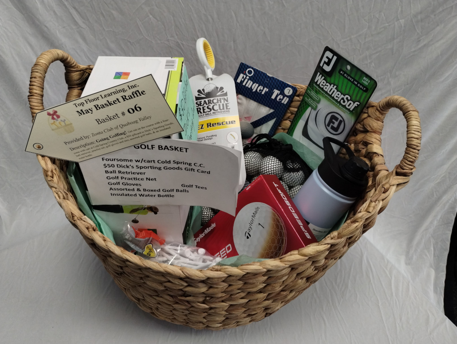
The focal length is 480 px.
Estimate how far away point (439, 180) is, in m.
0.91
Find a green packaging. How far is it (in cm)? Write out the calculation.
Position in the image: (331, 101)
Edge pixels: (306, 161), (352, 63)
Size in the image = sqrt((352 - 306)^2 + (161 - 63)^2) = 108 px
Actual size: about 17.4 cm
Distance = focal length * actual size / size in the image = 480 * 17.4 / 108 = 77.3 cm
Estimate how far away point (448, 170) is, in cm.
89.0
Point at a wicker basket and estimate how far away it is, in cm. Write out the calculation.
Position in the image: (245, 279)
Edge pixels: (83, 235), (384, 208)
Size in the image = sqrt((384 - 83)^2 + (235 - 208)^2) = 302 px
Actual size: about 40.0 cm
Distance = focal length * actual size / size in the image = 480 * 40.0 / 302 = 63.6 cm
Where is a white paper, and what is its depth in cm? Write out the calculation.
Position in the image: (166, 174)
Edge pixels: (84, 174), (238, 174)
Size in the image = 238 - 84 = 154 px
Actual size: about 20.1 cm
Distance = focal length * actual size / size in the image = 480 * 20.1 / 154 = 62.6 cm
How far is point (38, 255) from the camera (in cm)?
86.0
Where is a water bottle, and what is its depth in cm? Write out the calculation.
Position in the image: (332, 188)
Edge pixels: (311, 229), (350, 148)
Size in the image = sqrt((350 - 311)^2 + (229 - 148)^2) = 90 px
Actual size: about 12.5 cm
Distance = focal length * actual size / size in the image = 480 * 12.5 / 90 = 66.7 cm
